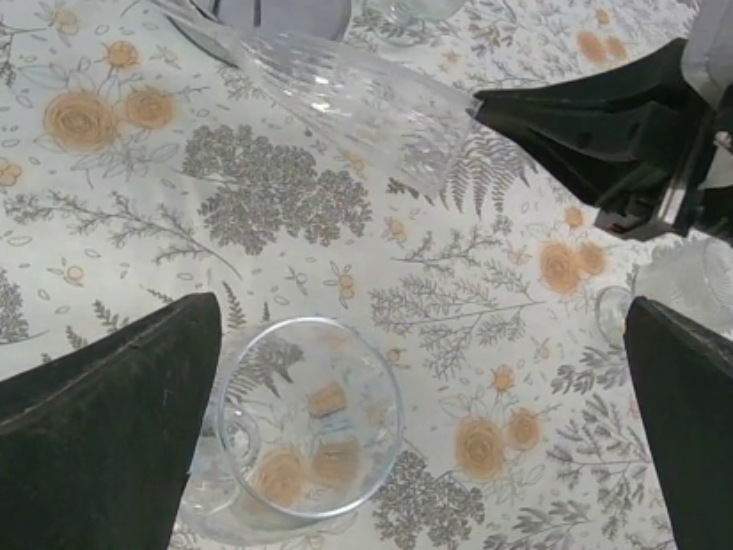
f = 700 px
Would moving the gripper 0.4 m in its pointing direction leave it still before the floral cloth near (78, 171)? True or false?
false
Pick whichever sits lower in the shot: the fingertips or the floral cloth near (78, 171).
the fingertips
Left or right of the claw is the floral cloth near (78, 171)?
left
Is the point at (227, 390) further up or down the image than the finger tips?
down
